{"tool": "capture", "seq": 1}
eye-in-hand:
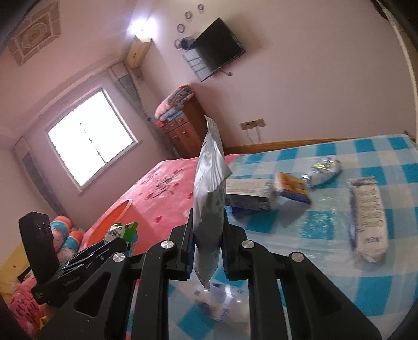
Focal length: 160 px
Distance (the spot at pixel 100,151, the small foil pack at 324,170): 3077 mm
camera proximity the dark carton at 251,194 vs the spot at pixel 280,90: the dark carton at 251,194
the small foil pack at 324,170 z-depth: 261 mm
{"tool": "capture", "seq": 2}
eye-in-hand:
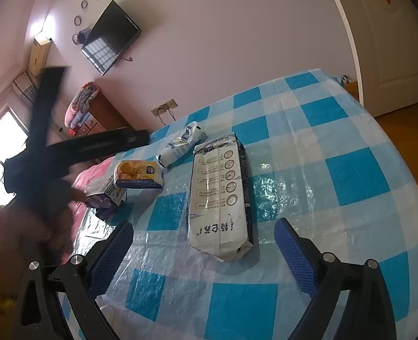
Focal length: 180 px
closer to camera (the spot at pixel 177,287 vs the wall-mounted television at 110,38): the spot at pixel 177,287
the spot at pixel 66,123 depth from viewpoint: 1710 mm
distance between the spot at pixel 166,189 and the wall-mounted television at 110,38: 1587 mm
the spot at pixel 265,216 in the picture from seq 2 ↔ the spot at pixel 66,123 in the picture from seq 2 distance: 2553 mm
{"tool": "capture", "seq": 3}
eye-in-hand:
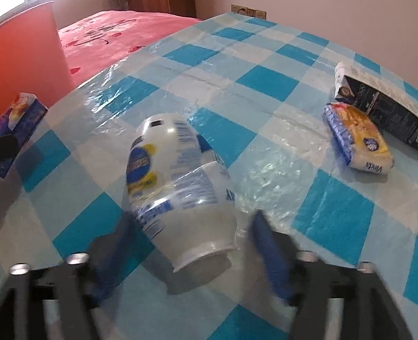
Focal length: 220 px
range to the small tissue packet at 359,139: 147 mm
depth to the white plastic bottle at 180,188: 101 mm
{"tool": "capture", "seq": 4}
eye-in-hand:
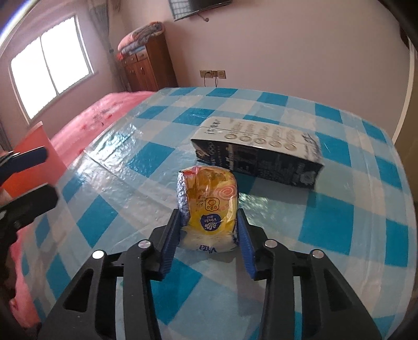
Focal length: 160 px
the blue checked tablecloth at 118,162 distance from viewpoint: 224 mm
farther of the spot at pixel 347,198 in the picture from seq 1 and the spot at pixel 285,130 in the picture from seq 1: the spot at pixel 285,130 in the picture from seq 1
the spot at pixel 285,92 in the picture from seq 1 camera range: 1183 mm
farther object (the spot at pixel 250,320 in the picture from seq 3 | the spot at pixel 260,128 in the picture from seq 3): the spot at pixel 260,128 in the picture from seq 3
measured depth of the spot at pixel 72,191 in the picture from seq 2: 140 mm
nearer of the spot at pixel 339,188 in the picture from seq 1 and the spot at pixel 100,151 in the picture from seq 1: the spot at pixel 339,188 in the picture from seq 1
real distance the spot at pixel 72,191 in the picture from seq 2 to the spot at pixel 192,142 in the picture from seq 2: 195 mm
